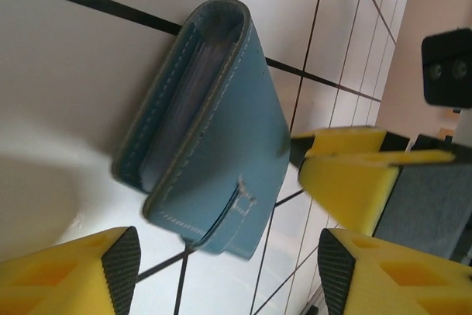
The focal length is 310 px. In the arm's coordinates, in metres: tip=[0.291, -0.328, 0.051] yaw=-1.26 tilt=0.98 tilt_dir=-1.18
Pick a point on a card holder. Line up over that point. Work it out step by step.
Card holder: pixel (210, 113)
Where the gripper would land: (195, 226)
Error right in the picture ≈ 0.008 m
Error up in the picture ≈ 0.037 m
Picture right, in the arm's axes = (cos(yaw), sin(yaw)) = (cos(-1.26), sin(-1.26)) = (0.306, -0.952)
Picture up, in the arm's axes = (-sin(yaw), cos(yaw)) = (0.952, 0.306)
Move = error right × picture right + error up × picture up = 0.008 × (0.306, -0.952) + 0.037 × (0.952, 0.306) = (0.038, 0.004) m
Target = tip + move = (0.291, -0.328) + (0.038, 0.004) = (0.329, -0.324) m
Length of the move = √(0.038² + 0.004²) = 0.038 m
Lined up before moving (within 0.02 m)? 0.038 ≥ 0.02, so no
